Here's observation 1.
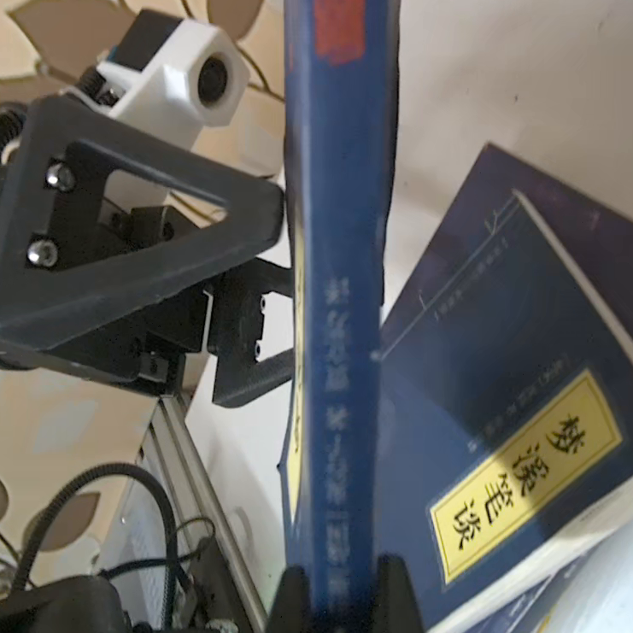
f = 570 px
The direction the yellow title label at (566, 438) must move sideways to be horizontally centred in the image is left.
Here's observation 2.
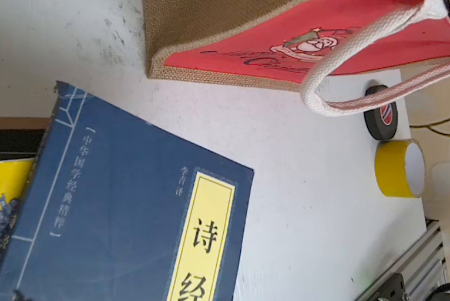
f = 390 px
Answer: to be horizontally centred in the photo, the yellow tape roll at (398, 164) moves left.
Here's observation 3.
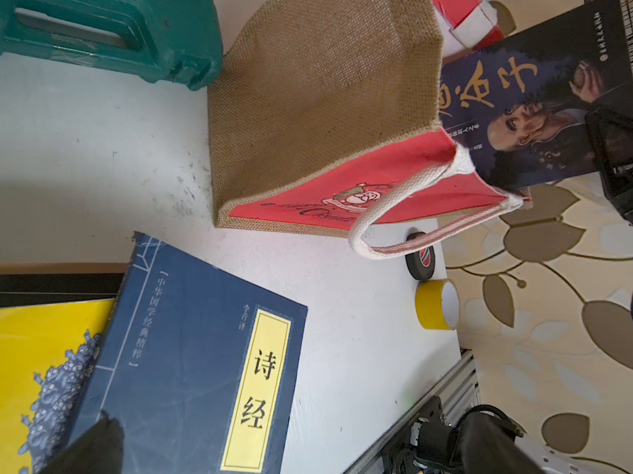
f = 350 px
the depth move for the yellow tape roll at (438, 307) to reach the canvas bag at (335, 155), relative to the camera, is closer
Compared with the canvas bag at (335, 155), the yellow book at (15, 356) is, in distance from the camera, closer.
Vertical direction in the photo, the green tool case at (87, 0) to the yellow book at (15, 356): down.
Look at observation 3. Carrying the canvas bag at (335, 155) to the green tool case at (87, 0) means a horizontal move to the left in the frame.
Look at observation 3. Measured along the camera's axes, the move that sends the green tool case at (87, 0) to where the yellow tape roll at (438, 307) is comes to 42.0 cm right, 28.5 cm down and 35.2 cm forward.
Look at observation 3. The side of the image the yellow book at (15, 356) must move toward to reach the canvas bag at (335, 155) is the right.
